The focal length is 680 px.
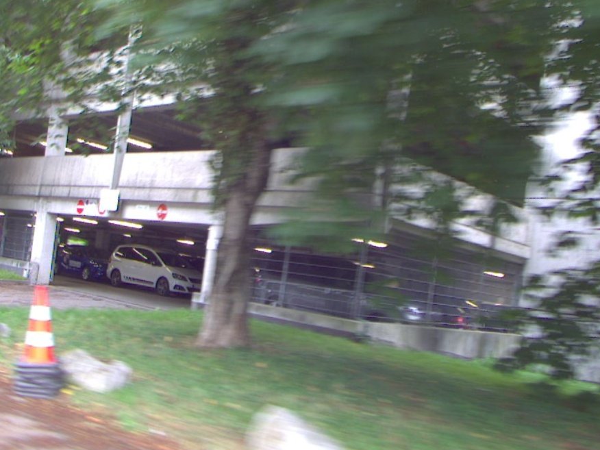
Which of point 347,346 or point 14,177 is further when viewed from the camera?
point 14,177

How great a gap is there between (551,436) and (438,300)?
25.9ft

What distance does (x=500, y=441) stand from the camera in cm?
678

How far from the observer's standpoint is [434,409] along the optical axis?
24.9ft

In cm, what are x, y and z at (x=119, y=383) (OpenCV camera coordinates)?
(-186, 157, 674)

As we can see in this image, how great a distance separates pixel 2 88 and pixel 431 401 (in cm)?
815

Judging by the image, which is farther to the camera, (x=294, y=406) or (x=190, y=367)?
(x=190, y=367)

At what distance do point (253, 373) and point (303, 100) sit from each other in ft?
17.2

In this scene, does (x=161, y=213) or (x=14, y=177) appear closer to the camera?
(x=161, y=213)

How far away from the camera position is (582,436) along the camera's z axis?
24.3ft

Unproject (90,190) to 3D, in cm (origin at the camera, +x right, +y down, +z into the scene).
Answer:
(-578, -91, 1846)

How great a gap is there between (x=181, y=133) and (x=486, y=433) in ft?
54.9

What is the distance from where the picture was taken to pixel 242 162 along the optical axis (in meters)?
9.30

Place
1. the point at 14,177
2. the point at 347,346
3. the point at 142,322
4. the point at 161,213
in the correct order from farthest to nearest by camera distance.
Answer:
1. the point at 14,177
2. the point at 161,213
3. the point at 142,322
4. the point at 347,346

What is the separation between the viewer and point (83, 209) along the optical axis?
19036mm

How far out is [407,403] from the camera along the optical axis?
7.71 metres

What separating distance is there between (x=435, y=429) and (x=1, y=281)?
1609 centimetres

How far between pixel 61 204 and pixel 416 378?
45.9 feet

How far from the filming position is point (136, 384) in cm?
708

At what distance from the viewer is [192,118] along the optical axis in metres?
9.48

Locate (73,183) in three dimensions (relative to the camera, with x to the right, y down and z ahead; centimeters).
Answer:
(-648, -114, 1910)

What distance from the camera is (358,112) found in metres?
3.63

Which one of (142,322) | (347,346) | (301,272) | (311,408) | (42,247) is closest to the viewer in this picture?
(311,408)
